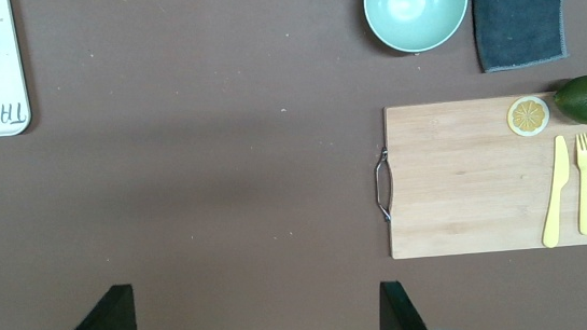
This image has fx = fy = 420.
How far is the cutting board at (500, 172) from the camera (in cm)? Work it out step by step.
Real size: about 23.8 cm
Opposite edges: (495, 97), (506, 250)
Size in the image = sqrt((506 - 495)^2 + (250 - 97)^2) = 153 px
Depth = focal length * real size / size in the image = 420 * 23.8 / 153 = 65.3 cm
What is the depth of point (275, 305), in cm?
67.5
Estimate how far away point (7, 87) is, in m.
0.611
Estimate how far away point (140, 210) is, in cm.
64.7
